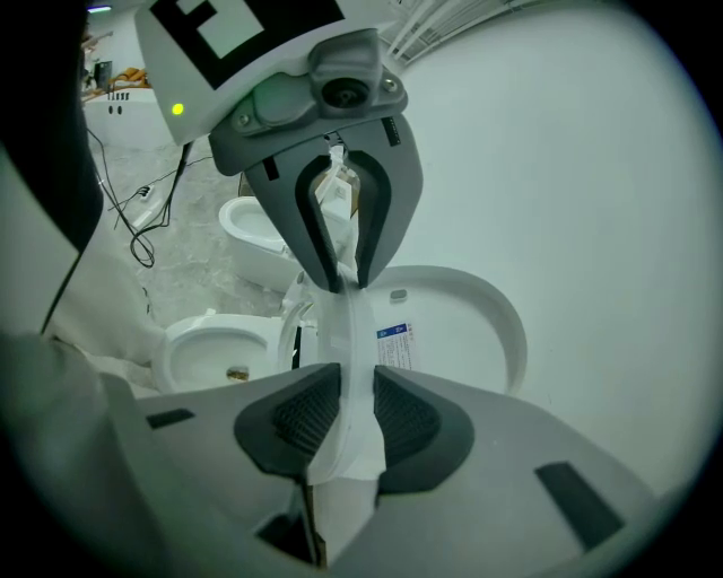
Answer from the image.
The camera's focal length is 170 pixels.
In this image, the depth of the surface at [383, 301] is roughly 37.9 cm.
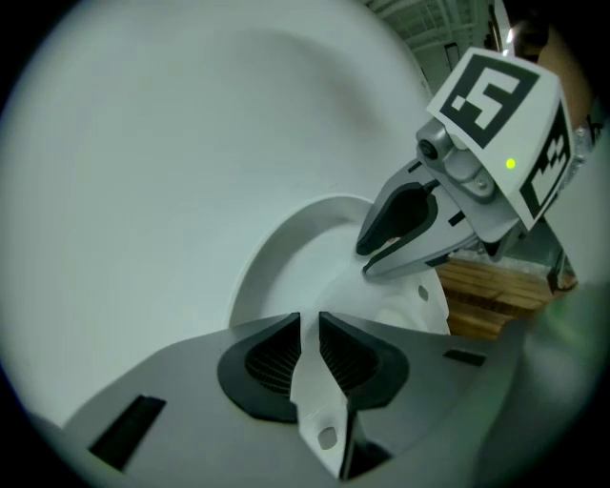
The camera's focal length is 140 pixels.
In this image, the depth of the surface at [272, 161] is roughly 15.7 cm.
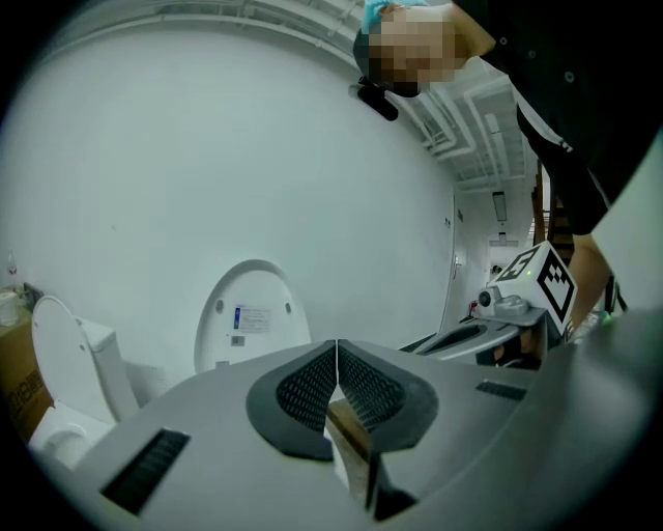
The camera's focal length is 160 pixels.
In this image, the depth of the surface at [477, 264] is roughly 264.4 cm.
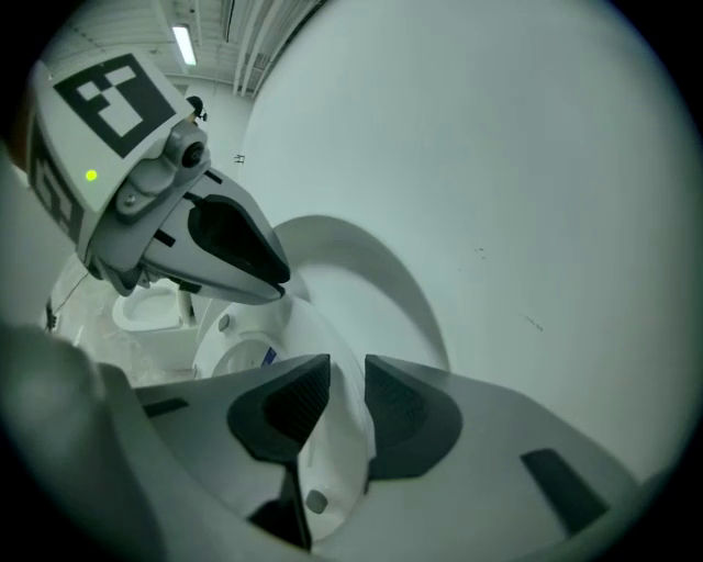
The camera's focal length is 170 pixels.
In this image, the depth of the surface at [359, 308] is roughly 14.4 cm.
